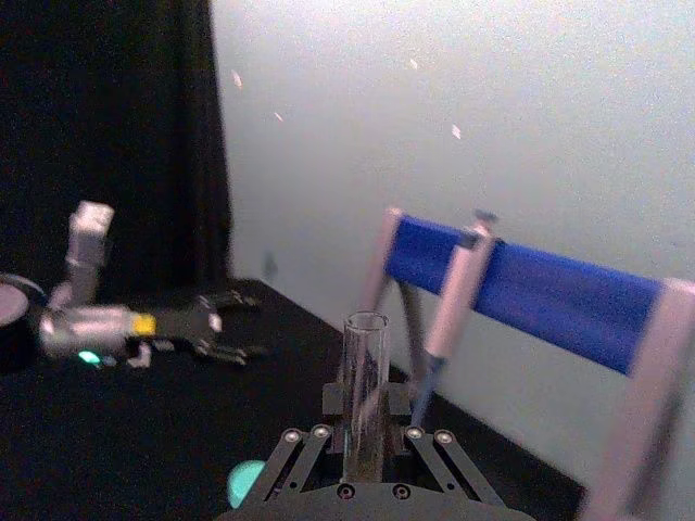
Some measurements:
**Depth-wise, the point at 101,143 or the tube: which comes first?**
the tube

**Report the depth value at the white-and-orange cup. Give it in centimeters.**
not in frame

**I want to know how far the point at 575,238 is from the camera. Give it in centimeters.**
43.3 centimeters

